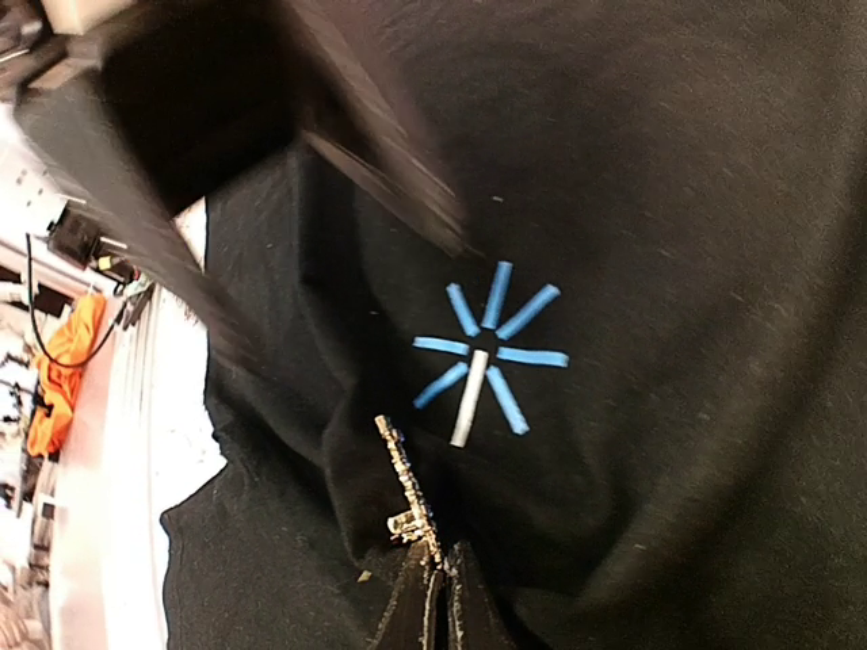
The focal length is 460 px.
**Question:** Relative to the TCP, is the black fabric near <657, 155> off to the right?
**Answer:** yep

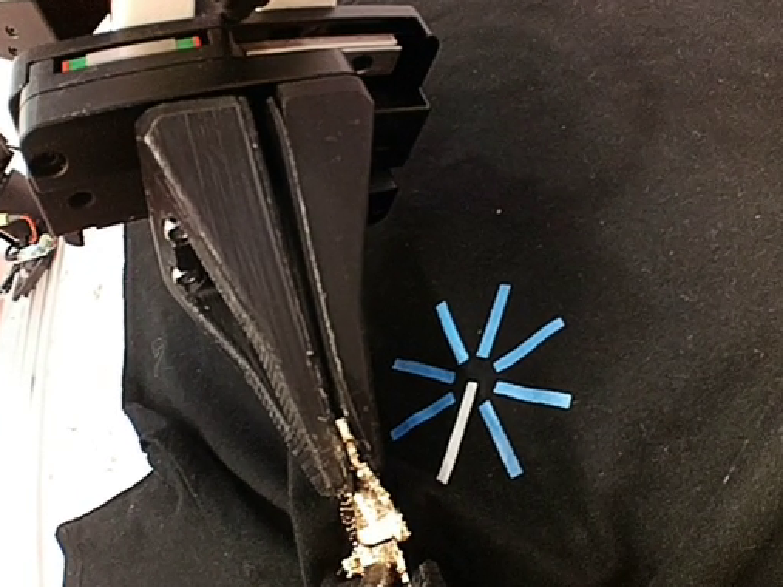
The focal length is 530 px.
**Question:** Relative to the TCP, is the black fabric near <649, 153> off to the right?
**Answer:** yep

